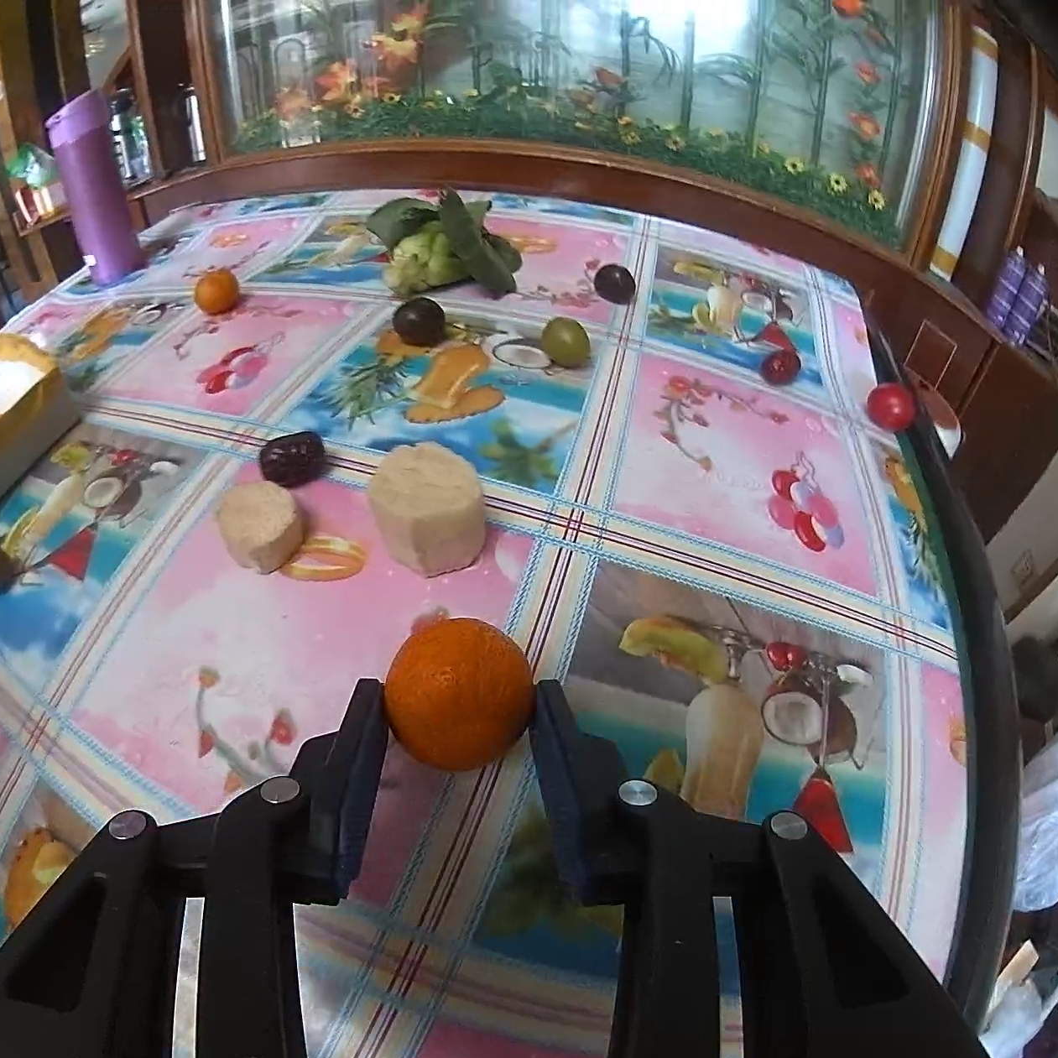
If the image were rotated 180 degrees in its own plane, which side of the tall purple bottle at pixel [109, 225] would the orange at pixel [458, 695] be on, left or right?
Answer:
left
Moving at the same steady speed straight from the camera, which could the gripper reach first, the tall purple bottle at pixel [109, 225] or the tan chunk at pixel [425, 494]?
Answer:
the tan chunk
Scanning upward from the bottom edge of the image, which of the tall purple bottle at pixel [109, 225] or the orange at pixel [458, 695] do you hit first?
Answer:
the orange
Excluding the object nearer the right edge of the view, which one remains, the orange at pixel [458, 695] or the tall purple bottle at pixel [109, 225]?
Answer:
the tall purple bottle
